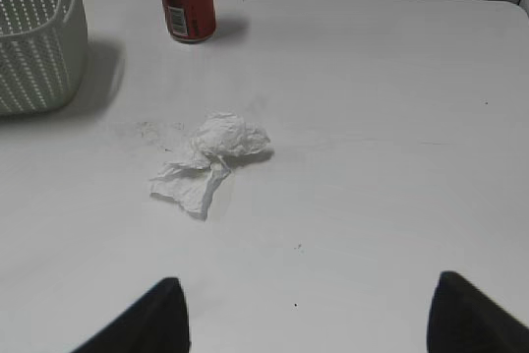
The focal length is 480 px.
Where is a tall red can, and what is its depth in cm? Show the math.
Pixel: (187, 16)
Edges: (165, 20), (215, 20)
Span in the image = 215 - 165 = 50 px
Real span: about 5.2 cm
Depth = focal length * real span / span in the image = 480 * 5.2 / 50 = 49.9 cm
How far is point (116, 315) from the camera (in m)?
0.334
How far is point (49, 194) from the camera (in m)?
0.397
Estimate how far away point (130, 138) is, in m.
0.441
